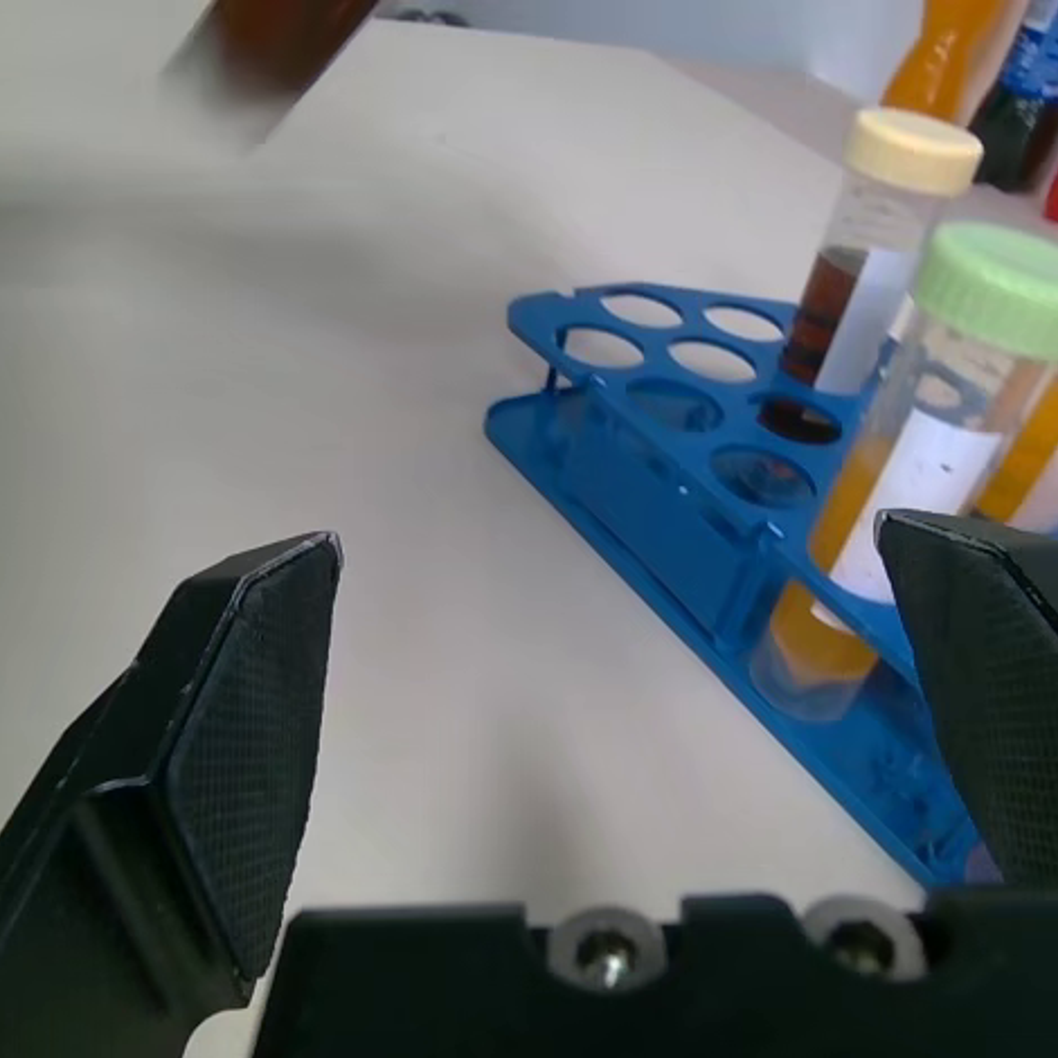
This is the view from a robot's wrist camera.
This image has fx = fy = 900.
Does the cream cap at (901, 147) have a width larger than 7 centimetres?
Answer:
No
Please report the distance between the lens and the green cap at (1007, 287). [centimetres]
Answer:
15.5 centimetres
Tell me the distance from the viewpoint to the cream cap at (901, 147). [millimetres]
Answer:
224 millimetres
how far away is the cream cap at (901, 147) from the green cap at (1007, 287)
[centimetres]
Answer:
8.8 centimetres
